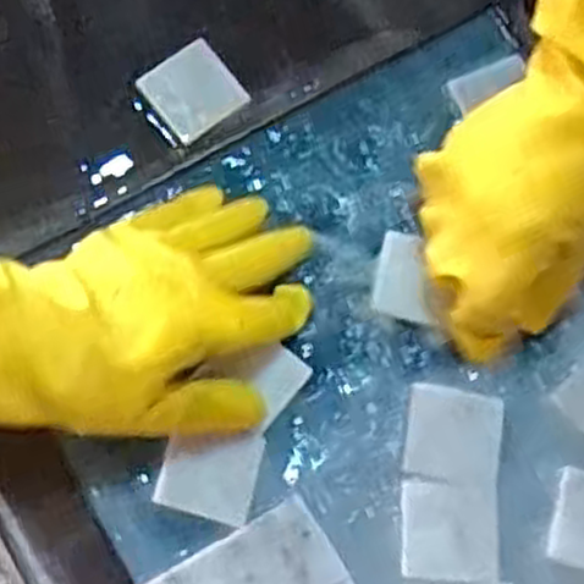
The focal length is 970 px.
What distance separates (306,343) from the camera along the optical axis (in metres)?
0.54

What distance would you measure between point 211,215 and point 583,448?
0.770ft

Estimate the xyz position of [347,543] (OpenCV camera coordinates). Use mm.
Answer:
(28, 132, 518)

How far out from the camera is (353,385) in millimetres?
542

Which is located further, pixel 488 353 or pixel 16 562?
pixel 488 353

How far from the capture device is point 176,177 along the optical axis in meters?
0.56

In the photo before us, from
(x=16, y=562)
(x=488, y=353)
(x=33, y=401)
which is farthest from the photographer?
(x=488, y=353)

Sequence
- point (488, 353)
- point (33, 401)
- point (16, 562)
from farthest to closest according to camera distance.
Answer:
point (488, 353) > point (16, 562) > point (33, 401)

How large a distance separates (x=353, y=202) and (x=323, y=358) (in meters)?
0.10

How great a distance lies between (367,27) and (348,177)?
0.10m

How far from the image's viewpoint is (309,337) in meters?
0.54

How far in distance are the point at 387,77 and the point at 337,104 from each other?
35 millimetres

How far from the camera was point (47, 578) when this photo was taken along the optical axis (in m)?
0.49

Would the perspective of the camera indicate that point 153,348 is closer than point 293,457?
Yes

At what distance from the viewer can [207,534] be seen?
1.673ft

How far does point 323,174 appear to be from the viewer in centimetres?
57.6

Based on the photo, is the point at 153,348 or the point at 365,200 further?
the point at 365,200

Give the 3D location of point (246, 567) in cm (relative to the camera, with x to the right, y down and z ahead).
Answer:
(-2.4, 14.3, 50.3)

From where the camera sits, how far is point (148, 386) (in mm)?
463

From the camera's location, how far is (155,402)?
18.75 inches

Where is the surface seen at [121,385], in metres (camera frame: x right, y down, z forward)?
(-0.081, 0.044, 0.450)

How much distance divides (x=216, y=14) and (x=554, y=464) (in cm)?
31.9

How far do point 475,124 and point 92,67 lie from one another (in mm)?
224
